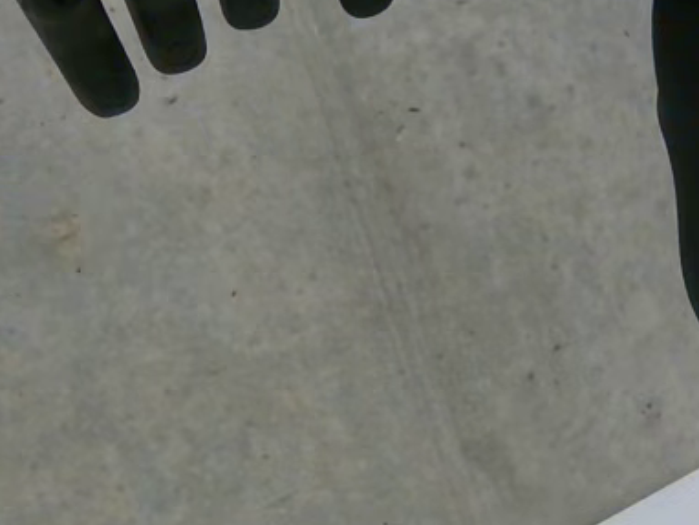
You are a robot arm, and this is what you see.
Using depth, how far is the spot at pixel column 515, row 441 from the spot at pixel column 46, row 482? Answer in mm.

398 mm

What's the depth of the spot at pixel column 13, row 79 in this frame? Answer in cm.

It's roughly 57.4 cm from the lens.

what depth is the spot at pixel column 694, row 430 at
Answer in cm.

I'd say 71.7 cm.

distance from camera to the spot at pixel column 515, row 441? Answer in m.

0.663 m.

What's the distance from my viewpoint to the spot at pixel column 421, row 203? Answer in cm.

The camera is 66.1 cm from the spot at pixel column 421, row 203.

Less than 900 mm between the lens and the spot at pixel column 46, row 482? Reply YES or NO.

YES.

